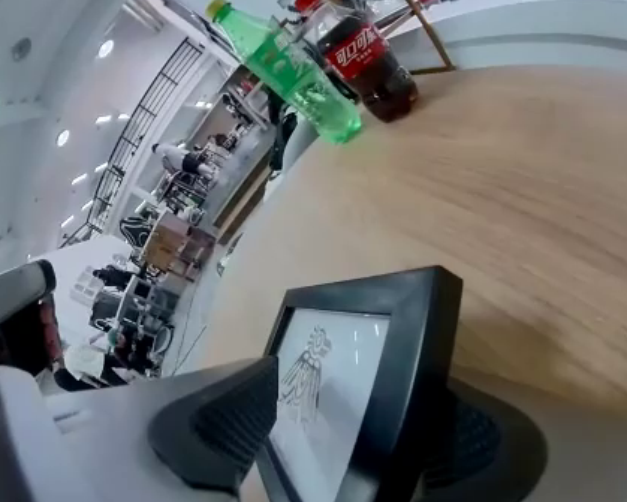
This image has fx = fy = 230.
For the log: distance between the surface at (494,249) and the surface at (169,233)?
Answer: about 3093 millimeters
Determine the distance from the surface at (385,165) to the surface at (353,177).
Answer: about 40 millimeters
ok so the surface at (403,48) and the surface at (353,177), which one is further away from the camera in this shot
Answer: the surface at (403,48)
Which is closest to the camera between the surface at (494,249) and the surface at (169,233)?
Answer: the surface at (494,249)
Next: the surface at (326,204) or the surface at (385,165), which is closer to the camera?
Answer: the surface at (385,165)
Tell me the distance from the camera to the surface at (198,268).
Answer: about 2984 millimeters
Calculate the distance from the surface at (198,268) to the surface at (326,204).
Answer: about 3184 millimeters
